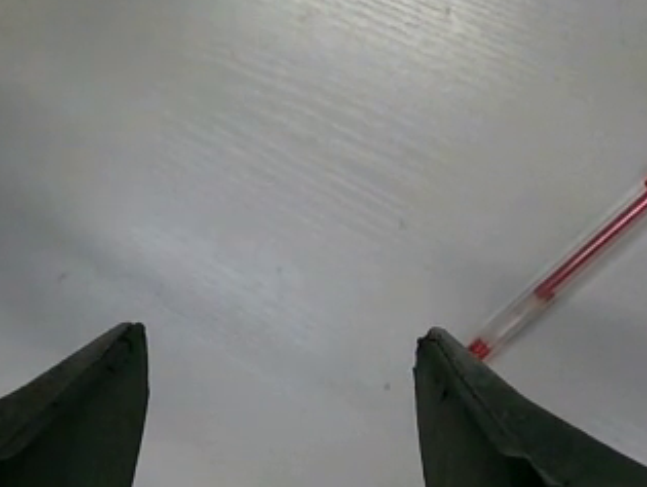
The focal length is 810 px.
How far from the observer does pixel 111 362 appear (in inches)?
4.85

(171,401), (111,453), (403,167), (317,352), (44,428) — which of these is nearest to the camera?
(44,428)

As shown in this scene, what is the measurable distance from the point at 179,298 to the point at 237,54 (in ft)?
0.328

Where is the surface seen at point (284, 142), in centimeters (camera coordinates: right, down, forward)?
(-1.5, -3.7, 29.8)

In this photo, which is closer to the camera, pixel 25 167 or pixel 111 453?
pixel 111 453

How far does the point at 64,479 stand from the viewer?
101 millimetres

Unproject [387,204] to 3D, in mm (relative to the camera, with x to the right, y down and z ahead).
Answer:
(23, -14, 290)

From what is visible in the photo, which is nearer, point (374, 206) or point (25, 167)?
point (374, 206)

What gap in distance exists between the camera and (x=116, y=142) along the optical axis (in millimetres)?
321

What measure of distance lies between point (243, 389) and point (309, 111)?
114mm

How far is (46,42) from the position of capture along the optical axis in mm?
322

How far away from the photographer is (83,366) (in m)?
0.119

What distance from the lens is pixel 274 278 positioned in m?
0.310

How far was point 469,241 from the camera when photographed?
0.927 ft

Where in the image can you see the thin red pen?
(631, 216)

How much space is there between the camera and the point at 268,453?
12.84 inches

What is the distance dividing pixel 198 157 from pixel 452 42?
0.105 meters

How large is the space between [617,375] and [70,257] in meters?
0.219
